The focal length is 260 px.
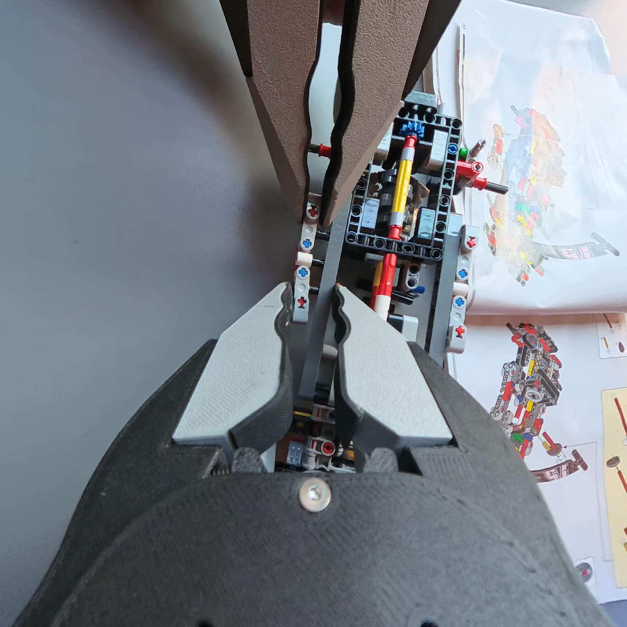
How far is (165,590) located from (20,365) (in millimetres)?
185

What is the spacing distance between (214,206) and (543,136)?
0.275 meters

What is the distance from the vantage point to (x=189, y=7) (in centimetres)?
17.9

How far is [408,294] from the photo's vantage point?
0.517 feet

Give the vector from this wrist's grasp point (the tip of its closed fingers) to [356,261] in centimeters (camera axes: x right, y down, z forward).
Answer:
(3.1, -2.3, 3.3)

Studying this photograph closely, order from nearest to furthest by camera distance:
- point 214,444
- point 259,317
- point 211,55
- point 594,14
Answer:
point 214,444 < point 259,317 < point 211,55 < point 594,14

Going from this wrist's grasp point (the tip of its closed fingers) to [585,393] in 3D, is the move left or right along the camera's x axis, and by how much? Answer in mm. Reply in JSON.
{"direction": "right", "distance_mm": 237}

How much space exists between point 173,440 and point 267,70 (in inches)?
5.00

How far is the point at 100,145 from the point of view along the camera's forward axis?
16.5 cm

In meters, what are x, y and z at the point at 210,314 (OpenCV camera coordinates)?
(-0.068, 0.001, 0.174)

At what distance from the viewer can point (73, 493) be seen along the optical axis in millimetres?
154

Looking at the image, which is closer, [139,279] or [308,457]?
[308,457]

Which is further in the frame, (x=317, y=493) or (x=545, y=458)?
(x=545, y=458)

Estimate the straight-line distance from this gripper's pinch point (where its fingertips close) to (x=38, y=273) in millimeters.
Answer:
162

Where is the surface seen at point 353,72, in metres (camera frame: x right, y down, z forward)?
(0.015, -0.093, 0.101)

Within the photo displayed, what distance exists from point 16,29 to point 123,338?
0.196 metres

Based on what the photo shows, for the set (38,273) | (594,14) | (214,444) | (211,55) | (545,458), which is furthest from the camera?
(594,14)

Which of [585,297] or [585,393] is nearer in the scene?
[585,297]

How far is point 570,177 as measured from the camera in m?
0.218

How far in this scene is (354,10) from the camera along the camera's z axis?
9.1cm

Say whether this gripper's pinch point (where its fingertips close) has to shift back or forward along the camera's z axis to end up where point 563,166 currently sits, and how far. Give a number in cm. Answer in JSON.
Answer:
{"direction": "forward", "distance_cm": 6.7}

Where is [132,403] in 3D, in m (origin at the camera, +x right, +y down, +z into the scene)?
(-0.111, 0.055, 0.162)

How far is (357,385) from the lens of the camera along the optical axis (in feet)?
0.253

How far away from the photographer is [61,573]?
0.043 m

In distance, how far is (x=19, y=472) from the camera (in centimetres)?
14.9

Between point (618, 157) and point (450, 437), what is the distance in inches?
12.88

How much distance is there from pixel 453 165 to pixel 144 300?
20.4 cm
